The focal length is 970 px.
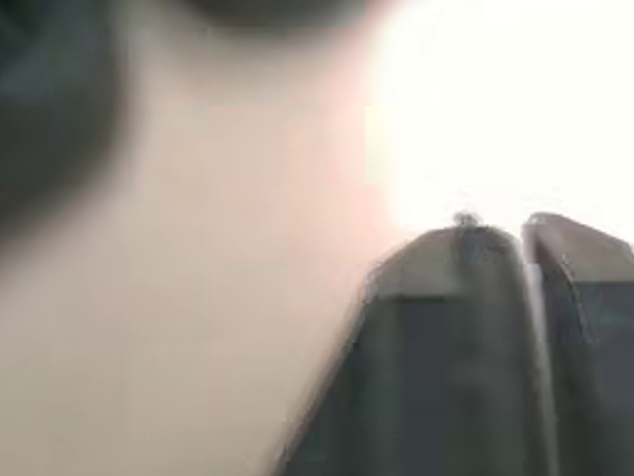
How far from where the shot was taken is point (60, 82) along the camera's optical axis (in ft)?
0.311

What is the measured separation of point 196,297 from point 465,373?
0.051 meters

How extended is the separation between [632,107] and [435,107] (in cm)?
2.6

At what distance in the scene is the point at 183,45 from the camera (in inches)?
4.75

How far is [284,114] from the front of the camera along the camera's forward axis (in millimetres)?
118

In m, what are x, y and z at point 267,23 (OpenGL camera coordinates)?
(-0.006, 0.027, -0.119)

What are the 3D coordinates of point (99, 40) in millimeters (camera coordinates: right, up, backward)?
(-21, 20, -97)

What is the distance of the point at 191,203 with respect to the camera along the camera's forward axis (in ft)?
0.378

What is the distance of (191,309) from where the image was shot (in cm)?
11.1

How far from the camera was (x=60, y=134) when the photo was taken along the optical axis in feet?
0.328

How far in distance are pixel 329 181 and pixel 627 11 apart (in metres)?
0.047

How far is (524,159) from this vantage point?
0.118 meters

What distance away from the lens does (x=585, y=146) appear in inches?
4.67

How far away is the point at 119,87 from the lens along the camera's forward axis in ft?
0.343

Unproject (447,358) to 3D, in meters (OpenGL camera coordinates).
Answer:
(0.009, -0.008, -0.068)
